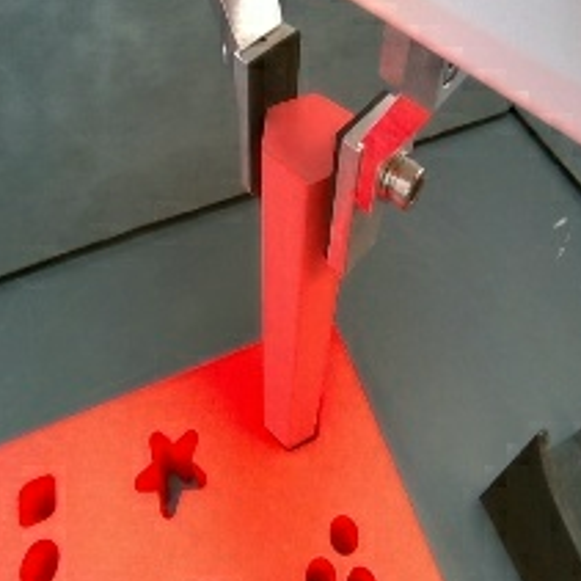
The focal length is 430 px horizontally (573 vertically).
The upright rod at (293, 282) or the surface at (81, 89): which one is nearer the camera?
the upright rod at (293, 282)

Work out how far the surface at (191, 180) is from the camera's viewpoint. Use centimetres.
around 37.7 centimetres

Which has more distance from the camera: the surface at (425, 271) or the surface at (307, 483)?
the surface at (425, 271)

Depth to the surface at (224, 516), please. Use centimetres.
around 22.1 centimetres

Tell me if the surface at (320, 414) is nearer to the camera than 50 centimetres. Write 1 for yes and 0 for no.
1

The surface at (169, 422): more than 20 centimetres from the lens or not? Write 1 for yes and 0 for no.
1

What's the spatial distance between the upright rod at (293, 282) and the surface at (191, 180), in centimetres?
around 24.6 centimetres

